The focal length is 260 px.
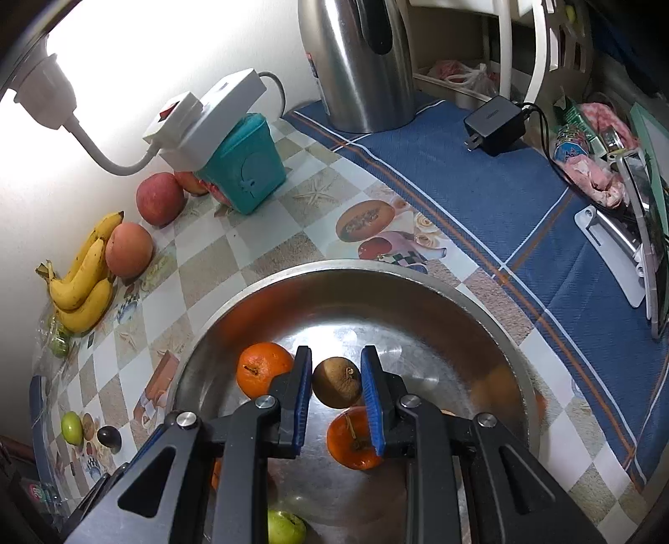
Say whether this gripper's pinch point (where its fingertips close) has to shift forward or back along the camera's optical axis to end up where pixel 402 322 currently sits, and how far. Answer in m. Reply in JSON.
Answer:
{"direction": "forward", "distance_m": 0.029}

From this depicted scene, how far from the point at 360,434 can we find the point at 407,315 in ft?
0.253

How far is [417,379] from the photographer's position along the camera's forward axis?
0.146 meters

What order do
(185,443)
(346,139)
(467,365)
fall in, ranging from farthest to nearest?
(346,139) → (467,365) → (185,443)

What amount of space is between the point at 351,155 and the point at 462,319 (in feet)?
0.708

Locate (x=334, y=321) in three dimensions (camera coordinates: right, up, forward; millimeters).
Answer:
(1, -22, 173)

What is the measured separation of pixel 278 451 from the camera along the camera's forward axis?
2.55 inches

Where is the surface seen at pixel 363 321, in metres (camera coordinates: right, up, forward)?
(0.020, -0.022, 0.168)

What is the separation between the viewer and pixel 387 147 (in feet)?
0.833

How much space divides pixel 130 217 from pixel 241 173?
0.894 feet

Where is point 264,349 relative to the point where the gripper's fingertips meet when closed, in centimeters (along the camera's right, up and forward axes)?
(-4.3, -0.1, 2.1)

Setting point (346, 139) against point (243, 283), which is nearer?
point (243, 283)

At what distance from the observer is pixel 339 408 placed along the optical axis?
0.379 feet

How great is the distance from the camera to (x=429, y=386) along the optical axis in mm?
142

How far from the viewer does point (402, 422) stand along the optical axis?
2.86 inches

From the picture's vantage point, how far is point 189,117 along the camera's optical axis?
5.69 inches

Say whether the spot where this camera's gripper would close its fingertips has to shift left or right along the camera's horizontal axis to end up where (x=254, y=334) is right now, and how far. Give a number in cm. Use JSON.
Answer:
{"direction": "left", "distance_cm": 5.9}

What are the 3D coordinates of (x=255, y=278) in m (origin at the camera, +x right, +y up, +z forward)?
(-0.066, 0.009, 0.212)

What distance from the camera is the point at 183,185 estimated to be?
0.281 meters

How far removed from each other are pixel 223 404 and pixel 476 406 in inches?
6.89

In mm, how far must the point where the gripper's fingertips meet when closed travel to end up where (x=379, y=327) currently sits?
47

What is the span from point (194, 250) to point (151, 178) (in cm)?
15.1

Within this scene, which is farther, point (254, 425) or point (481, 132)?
point (481, 132)

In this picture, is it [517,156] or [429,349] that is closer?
[429,349]

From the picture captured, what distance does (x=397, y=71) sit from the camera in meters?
0.214

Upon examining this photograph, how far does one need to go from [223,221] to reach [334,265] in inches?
6.71

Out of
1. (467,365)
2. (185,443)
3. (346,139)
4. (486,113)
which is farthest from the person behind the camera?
(346,139)
